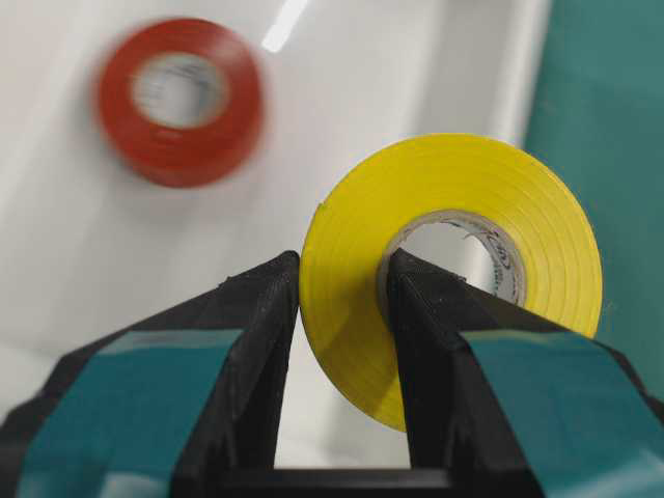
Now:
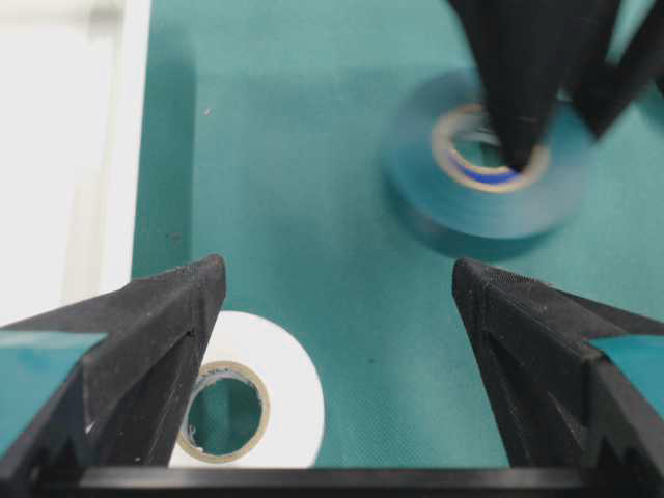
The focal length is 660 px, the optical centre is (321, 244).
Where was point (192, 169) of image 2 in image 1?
hidden
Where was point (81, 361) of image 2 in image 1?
on the gripper
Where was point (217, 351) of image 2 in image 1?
hidden
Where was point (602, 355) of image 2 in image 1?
on the gripper
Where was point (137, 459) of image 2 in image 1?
on the gripper
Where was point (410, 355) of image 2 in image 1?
out of view
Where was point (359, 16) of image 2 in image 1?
out of view
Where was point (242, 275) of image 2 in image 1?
hidden
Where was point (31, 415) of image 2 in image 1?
on the gripper
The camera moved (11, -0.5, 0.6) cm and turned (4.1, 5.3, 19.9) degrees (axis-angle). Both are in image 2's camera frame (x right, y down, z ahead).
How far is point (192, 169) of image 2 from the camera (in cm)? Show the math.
In image 1: hidden, so can't triangulate
Estimated depth ≈ 30.1 cm
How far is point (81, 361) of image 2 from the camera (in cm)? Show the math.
In image 1: it moves with the camera, so can't triangulate
Estimated depth ≈ 9.5 cm
